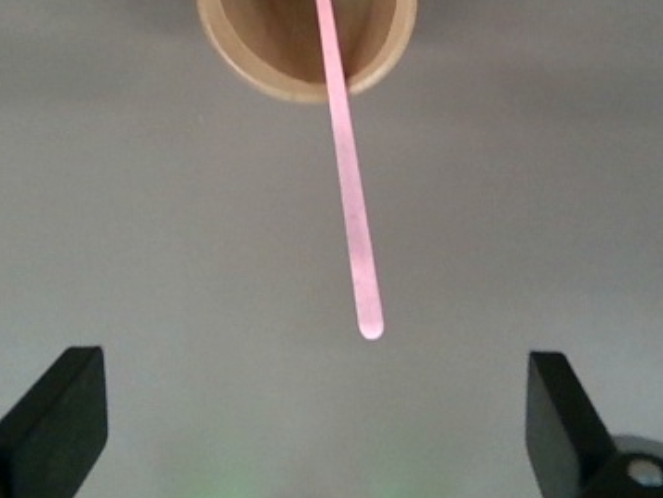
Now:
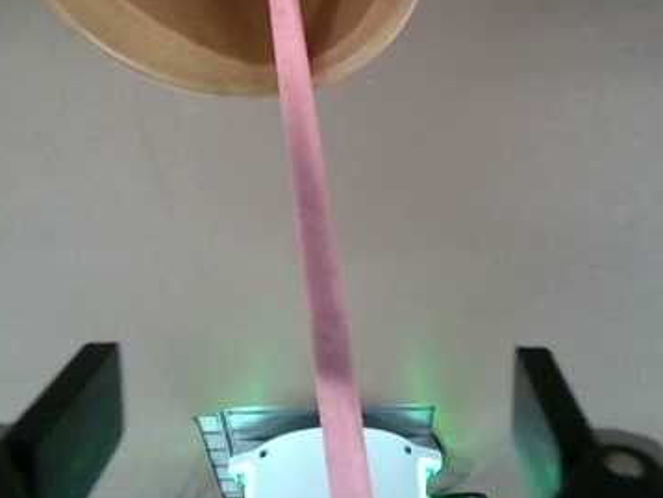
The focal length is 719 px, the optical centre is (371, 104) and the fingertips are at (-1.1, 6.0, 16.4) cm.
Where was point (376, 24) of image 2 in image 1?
[384, 58]
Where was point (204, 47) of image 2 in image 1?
[283, 73]
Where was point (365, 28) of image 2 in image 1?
[377, 62]
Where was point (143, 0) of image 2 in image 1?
[250, 45]
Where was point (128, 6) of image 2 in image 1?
[243, 46]
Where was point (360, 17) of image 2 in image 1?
[373, 57]
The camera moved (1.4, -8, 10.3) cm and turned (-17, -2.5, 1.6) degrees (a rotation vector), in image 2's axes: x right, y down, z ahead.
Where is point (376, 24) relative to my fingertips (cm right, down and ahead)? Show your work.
Match in image 1: (384, 58)
Lens distortion: small
With the camera's turn undone = (384, 58) rotated by (17, 2.5, -1.6) degrees = (413, -168)
Disparity in y = -168 - 24 = -192 px
Pixels from centre = -168 - 104 = -272 px
Depth = (focal length * move down - pixels from centre * move ahead) / disparity = (719 * (-8) - (-272) * 10.3) / (-192) = (-5752 - (-2801.6)) / (-192) = -2950.4 / (-192) = 15.4 cm
Right of the camera = (x - centre x) * depth / focal length = (376 - 371) * 15.4 / 719 = 0.1 cm
Down from the camera = (y - centre y) * depth / focal length = (24 - 104) * 15.4 / 719 = -1.7 cm
Offset = (right, down, depth) - fingertips = (0.1, -1.7, 15.4) - (-1.1, 6.0, 16.4) = (1.2, -7.7, -1.0) cm
If I closed now, would that point be between the fingertips? no
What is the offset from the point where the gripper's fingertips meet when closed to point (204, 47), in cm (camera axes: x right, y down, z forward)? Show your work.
Match in image 1: (283, 73)
Lens distortion: small
With the camera's turn undone = (283, 73) rotated by (17, 2.5, -1.6) degrees = (307, -147)
Disparity in y = -147 - 47 = -194 px
Pixels from centre = -147 - 104 = -251 px
Depth = (focal length * move down - pixels from centre * move ahead) / disparity = (719 * (-8) - (-251) * 10.3) / (-194) = (-5752 - (-2585.3)) / (-194) = -3166.7 / (-194) = 16.3 cm
Right of the camera = (x - centre x) * depth / focal length = (204 - 371) * 16.3 / 719 = -3.8 cm
Down from the camera = (y - centre y) * depth / focal length = (47 - 104) * 16.3 / 719 = -1.3 cm
Offset = (right, down, depth) - fingertips = (-3.8, -1.3, 16.3) - (-1.1, 6.0, 16.4) = (-2.7, -7.3, -0.1) cm
If I closed now, would that point be between the fingertips? no
